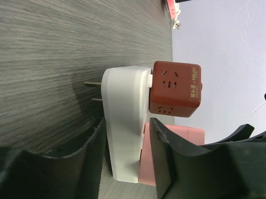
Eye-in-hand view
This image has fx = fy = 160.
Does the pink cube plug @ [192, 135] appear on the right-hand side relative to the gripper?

yes

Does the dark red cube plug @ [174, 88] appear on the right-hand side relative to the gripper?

yes

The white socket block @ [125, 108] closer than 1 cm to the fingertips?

no

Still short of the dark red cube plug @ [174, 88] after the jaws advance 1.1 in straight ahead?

yes

